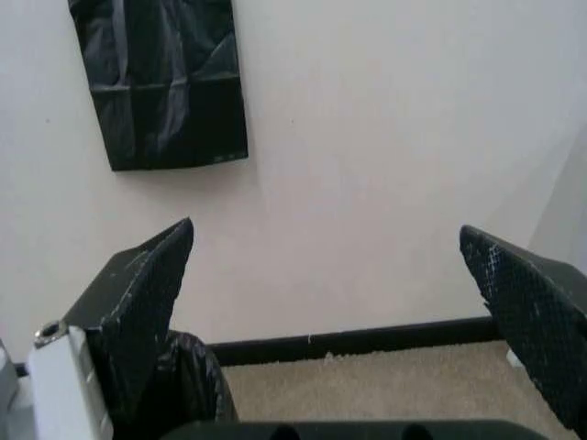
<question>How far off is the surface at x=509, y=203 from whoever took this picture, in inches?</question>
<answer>24.7 inches</answer>
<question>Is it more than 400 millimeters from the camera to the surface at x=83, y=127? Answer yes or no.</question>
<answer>yes</answer>
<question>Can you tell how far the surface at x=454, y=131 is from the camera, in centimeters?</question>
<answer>58.7 centimeters</answer>
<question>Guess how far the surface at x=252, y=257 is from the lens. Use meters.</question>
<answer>0.687 meters</answer>
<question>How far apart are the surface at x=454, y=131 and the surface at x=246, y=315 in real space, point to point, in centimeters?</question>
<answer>55.6 centimeters</answer>
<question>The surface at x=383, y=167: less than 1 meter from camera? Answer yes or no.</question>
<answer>yes</answer>
